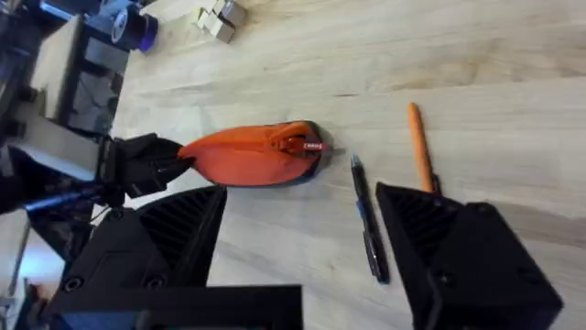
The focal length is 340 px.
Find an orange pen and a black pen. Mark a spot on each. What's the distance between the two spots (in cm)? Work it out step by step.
Orange pen: pixel (419, 147), depth ~ 34.0 cm
Black pen: pixel (368, 220), depth ~ 36.3 cm
Gap across the image ~ 9.2 cm
Depth gap = 36.3 - 34.0 = 2.3 cm
Distance = sqrt(gap across the image**2 + depth gap**2) = sqrt(9.2**2 + 2.3**2) = 9.5 cm
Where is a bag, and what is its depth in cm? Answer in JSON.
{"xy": [247, 156], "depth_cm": 41.9}
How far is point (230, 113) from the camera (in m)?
0.59
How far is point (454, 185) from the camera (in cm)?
31.9
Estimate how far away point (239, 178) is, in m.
0.46
